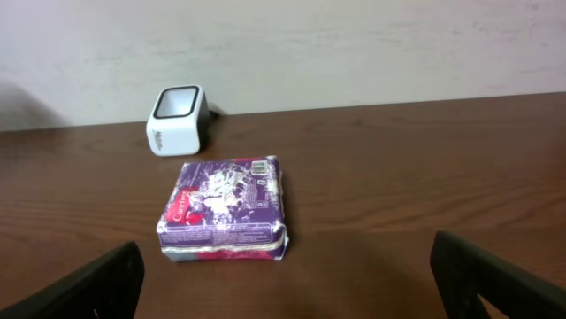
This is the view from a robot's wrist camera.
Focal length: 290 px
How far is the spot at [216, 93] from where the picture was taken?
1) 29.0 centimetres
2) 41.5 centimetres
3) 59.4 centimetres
3
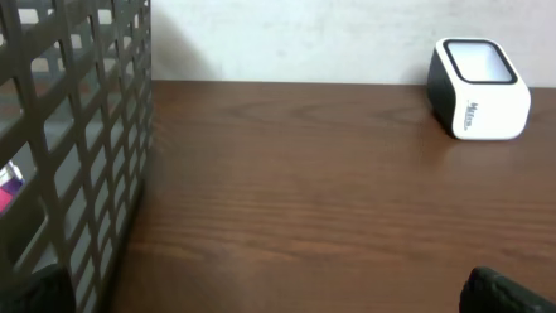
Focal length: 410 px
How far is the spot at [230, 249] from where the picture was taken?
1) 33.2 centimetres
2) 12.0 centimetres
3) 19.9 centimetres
1
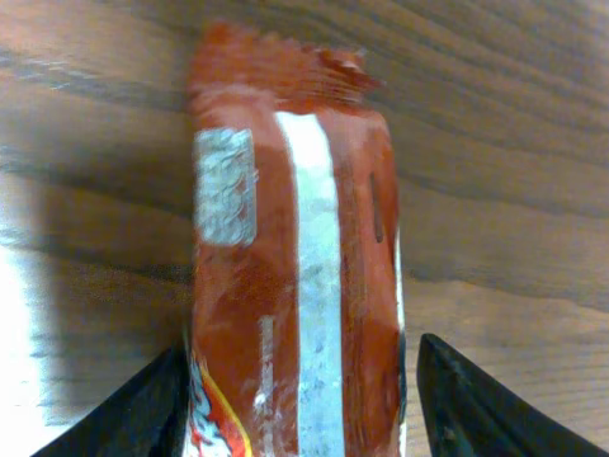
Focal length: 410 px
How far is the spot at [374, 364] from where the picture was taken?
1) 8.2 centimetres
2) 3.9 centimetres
1
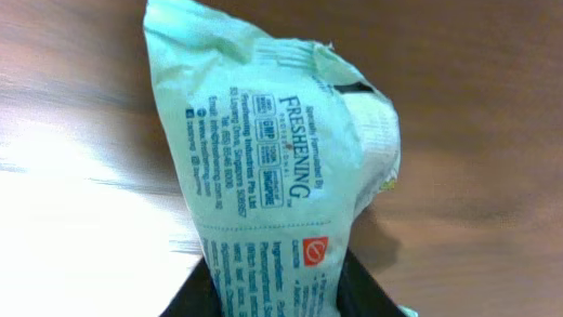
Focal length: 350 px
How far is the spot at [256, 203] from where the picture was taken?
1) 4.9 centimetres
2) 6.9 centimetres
2
